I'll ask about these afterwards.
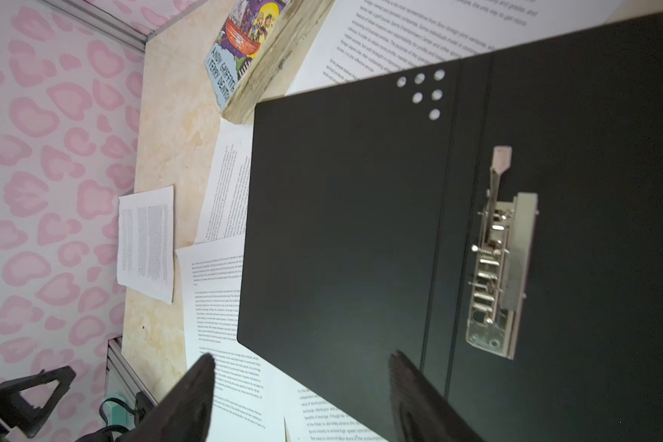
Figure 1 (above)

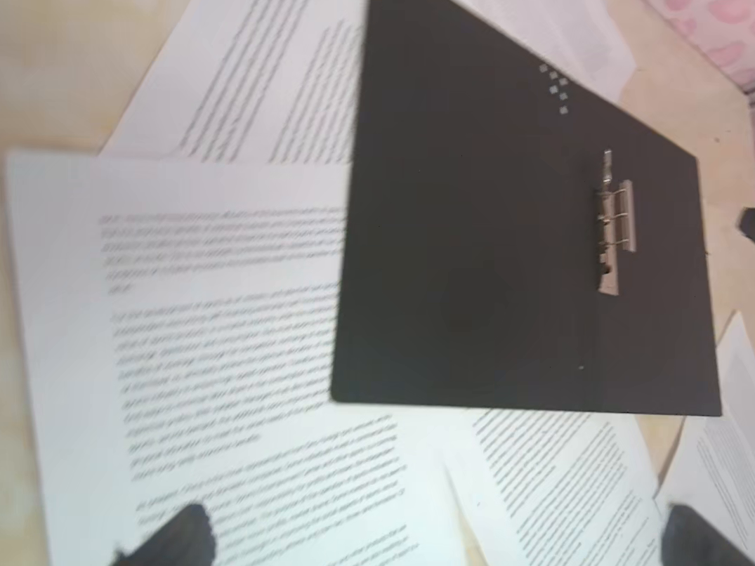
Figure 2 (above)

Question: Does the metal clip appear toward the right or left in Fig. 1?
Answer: right

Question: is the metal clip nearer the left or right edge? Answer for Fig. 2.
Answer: right

